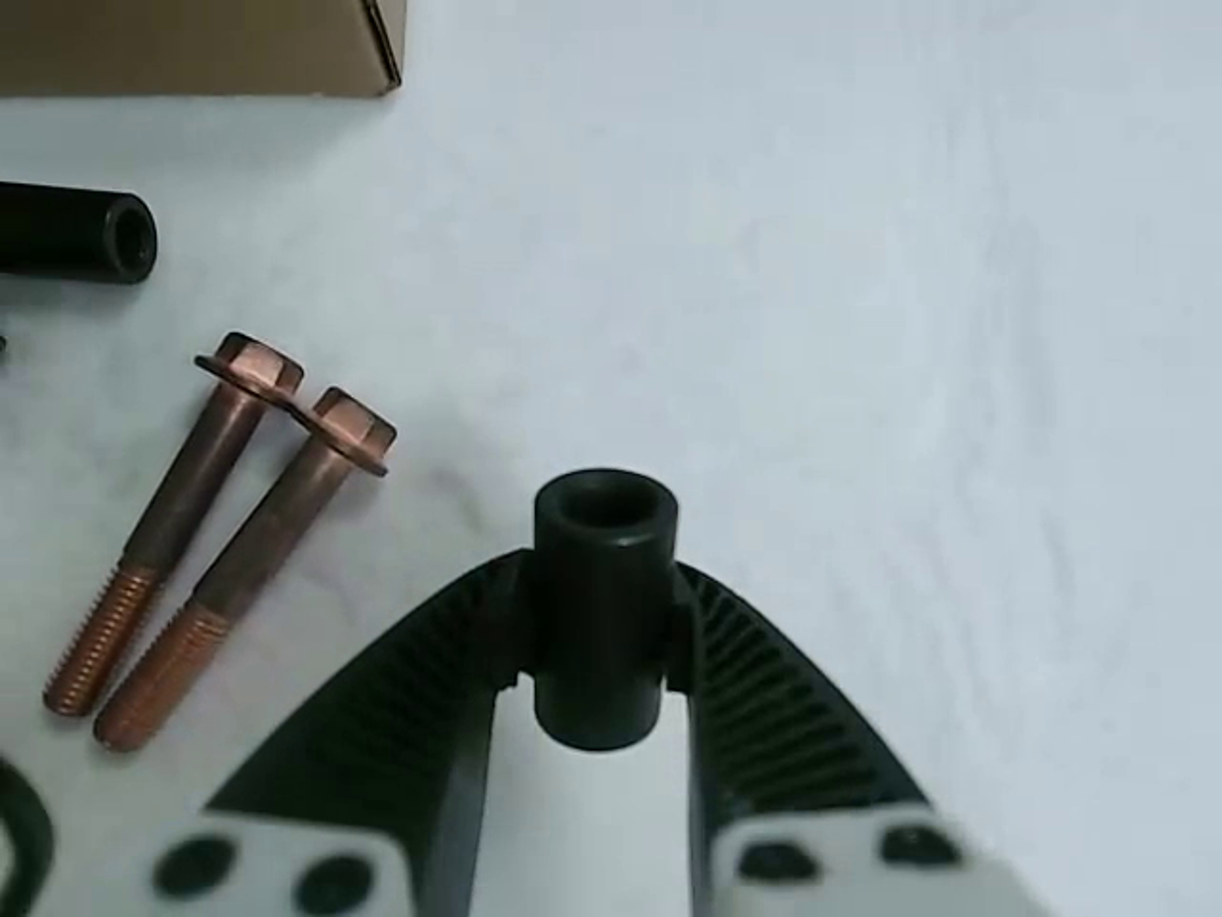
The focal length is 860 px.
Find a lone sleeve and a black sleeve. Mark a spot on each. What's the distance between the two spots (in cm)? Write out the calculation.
Lone sleeve: at (75, 235), depth ≈ 16.1 cm
Black sleeve: at (606, 547), depth ≈ 11.5 cm
Gap in the image plane ≈ 11.4 cm
Depth gap = 16.1 − 11.5 = 4.6 cm
Total distance = √(gap in the image plane² + depth gap²) = √(11.4² + 4.6²) = 12.3 cm
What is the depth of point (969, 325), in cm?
17.7
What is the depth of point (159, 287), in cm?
17.5
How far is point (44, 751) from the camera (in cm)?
15.7
